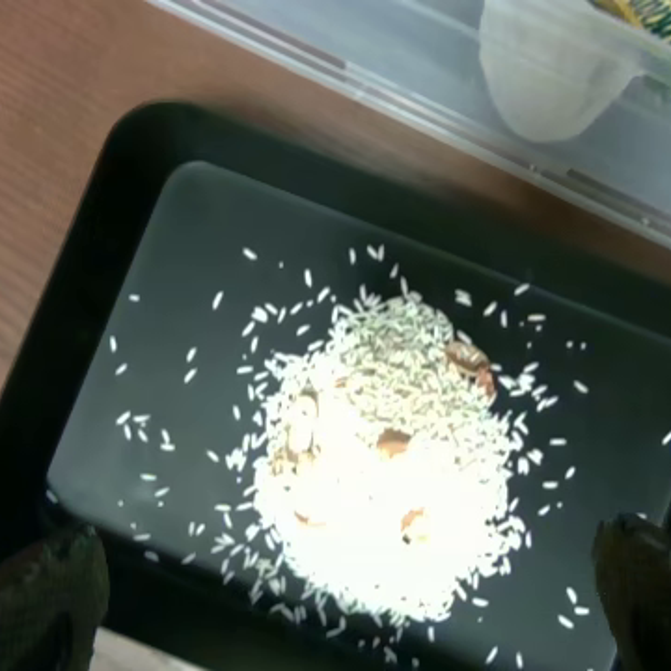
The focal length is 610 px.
Determine whether the black tray located at [25, 403] is within 0.075 m of the end-effector fingertips.
no
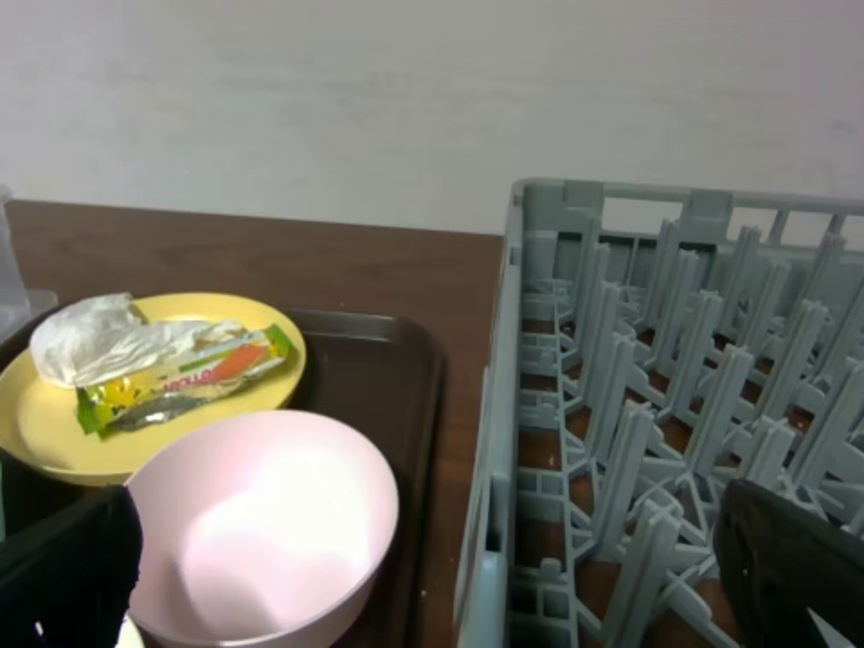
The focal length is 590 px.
Determine whether the crumpled white scrap located at [98, 337] is within 0.7 m of the end-effector fingertips.
yes
